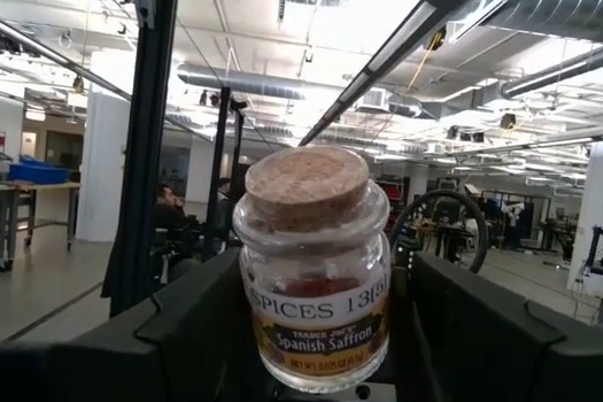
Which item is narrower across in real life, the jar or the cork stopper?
the cork stopper

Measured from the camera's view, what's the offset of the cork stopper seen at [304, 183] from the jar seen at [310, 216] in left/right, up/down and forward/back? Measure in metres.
0.001 m left, then 0.008 m up, then 0.004 m forward

